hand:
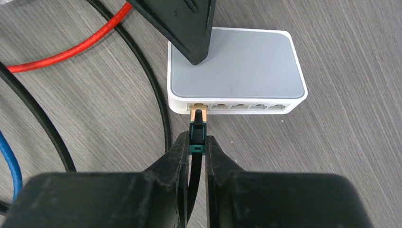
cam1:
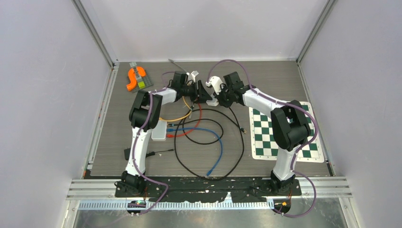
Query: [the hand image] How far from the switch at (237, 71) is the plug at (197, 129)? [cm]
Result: Best guess: 5.1 centimetres.
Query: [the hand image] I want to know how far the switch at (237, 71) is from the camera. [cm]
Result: Maybe 14.9 centimetres.
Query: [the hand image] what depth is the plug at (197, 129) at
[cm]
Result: The camera is 13.8 centimetres from the plug at (197, 129).
